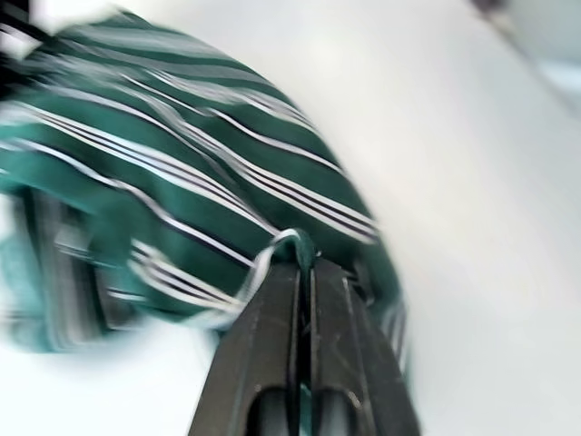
The T-shirt at pixel x=182, y=191 lies at a distance from the spot at x=243, y=210 of about 1.0 inches.
The spot at x=130, y=122 lies at a distance from the spot at x=268, y=351 of about 5.0 inches.
The spot at x=299, y=275 lies at a distance from the spot at x=185, y=197 of about 2.4 inches.
The spot at x=111, y=143 lies at a distance from the spot at x=171, y=186 of about 1.6 inches.
From where the picture was taken, the T-shirt at pixel x=182, y=191 is about 4.2 inches away.
The distance from the camera to the spot at x=185, y=197 is 4.2 inches.
Ranking the spot at x=243, y=210 and the spot at x=130, y=122 by depth, the farther comes out as the spot at x=130, y=122.
The spot at x=299, y=275 and the spot at x=111, y=143 differ in depth, and the closer of them is the spot at x=299, y=275.
